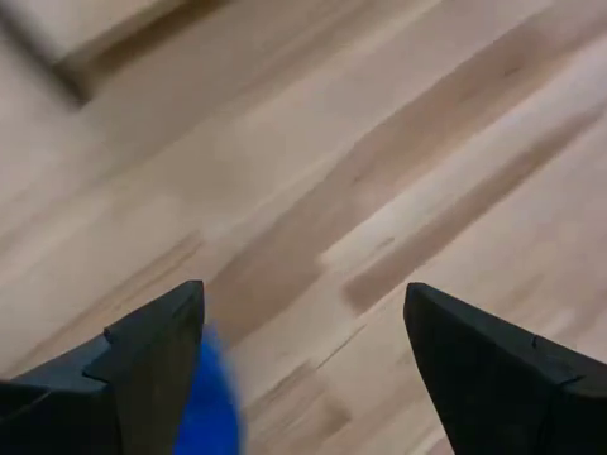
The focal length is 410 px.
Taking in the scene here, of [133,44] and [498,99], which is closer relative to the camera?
[133,44]

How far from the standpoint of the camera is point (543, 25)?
11.49 inches

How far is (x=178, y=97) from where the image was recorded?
232mm

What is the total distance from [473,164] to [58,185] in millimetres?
246

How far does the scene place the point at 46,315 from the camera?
7.91 inches

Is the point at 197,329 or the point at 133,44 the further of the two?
the point at 133,44

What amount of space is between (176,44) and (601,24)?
293 mm

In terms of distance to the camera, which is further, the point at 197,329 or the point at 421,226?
the point at 421,226

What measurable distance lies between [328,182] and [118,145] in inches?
4.76

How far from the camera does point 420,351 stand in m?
0.099

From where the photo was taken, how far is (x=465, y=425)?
0.081 m

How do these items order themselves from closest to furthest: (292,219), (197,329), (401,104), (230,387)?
(197,329), (230,387), (292,219), (401,104)

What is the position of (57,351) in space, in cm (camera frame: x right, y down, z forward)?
(-12.6, 6.4, 20.0)

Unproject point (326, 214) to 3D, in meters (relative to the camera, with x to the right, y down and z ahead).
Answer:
(0.013, -0.008, 0.241)

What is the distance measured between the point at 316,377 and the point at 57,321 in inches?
5.54

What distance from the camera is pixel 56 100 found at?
21.5cm

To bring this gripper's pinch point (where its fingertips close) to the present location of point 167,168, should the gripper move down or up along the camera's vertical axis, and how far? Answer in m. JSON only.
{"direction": "up", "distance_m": 0.053}

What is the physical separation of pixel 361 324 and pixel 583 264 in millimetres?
155

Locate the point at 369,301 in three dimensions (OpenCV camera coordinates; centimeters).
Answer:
(3.8, 4.3, 24.0)

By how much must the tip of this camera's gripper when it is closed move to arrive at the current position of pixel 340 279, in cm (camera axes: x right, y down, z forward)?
(1.9, 1.0, 12.8)

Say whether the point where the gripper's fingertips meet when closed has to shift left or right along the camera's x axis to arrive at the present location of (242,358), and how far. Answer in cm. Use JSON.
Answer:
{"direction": "left", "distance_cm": 3.6}

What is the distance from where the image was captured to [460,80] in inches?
10.74

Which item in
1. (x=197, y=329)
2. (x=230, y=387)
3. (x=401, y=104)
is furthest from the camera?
(x=401, y=104)

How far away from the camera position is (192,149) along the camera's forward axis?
0.753ft

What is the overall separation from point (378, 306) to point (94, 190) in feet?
0.565

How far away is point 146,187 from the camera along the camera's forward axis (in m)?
0.221

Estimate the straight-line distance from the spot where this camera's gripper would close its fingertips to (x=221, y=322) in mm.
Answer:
124
